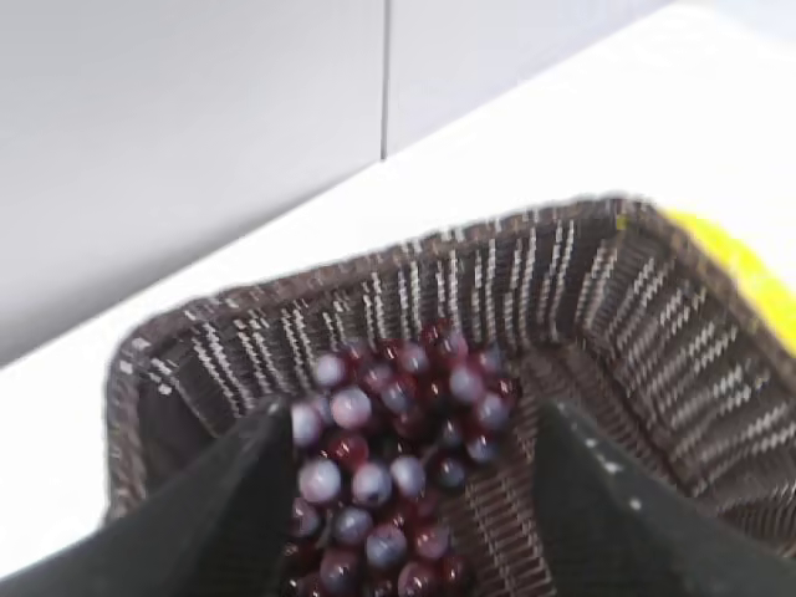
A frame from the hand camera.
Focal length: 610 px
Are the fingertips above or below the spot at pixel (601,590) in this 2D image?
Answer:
above
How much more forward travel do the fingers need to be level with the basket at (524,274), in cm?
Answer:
24.1 centimetres
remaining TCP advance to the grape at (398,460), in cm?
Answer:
18.3 centimetres
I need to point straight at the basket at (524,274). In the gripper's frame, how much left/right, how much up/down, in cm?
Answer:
6.9 centimetres to the right, 5.1 centimetres down
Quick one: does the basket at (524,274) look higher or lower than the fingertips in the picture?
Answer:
higher
